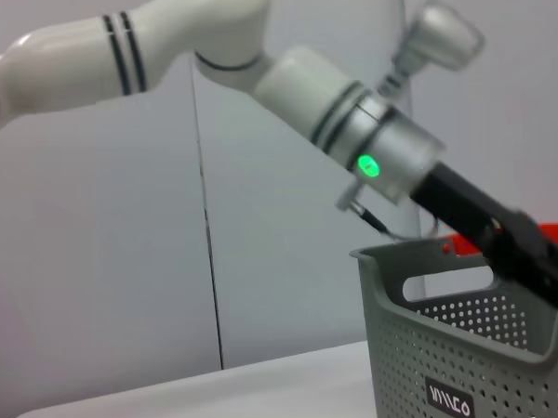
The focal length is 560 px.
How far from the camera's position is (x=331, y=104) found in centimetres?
48.6

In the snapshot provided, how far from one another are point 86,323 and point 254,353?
0.27 meters

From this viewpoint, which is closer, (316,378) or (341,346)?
(316,378)

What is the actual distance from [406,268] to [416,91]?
40.9cm

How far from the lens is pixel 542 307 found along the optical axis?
24.31 inches

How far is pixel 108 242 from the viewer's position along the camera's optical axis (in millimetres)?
838

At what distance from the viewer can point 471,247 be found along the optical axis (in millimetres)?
613

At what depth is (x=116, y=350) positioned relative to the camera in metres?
0.85

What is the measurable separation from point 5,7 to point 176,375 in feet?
1.93

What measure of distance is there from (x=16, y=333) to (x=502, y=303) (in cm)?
65.2

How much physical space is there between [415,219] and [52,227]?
1.882 ft

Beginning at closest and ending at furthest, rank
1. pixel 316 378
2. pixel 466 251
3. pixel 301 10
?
pixel 466 251, pixel 316 378, pixel 301 10

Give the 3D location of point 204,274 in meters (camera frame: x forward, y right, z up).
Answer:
(0.882, -0.117, -0.103)

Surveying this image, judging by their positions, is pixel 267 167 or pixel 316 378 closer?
pixel 316 378

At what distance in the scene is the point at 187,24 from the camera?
479mm

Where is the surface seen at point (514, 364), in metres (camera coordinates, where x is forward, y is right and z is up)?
(0.331, 0.138, -0.091)

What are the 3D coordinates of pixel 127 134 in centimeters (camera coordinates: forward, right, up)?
(83.4, -22.2, 11.0)

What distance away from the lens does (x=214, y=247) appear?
88.3 cm

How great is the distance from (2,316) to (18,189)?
0.597 feet

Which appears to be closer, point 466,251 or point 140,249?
point 466,251

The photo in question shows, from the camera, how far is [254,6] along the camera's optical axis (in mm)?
483

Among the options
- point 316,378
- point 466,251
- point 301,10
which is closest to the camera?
point 466,251

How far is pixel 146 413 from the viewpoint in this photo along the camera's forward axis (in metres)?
0.70
